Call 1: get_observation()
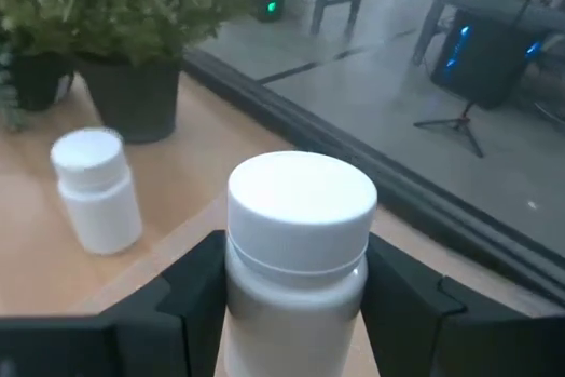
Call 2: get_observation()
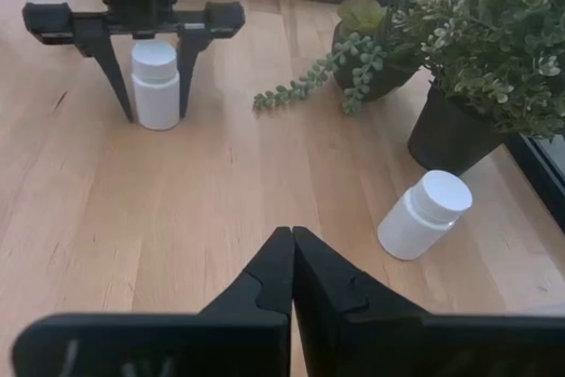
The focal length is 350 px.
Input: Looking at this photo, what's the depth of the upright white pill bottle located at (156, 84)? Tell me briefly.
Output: About 29.9cm from the camera.
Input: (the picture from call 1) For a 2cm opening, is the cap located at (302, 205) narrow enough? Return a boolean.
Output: false
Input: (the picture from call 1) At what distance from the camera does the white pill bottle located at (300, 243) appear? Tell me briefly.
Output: Close to 7.5cm.
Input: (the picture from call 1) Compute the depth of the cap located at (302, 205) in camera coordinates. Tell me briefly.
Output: Somewhere near 7.8cm.
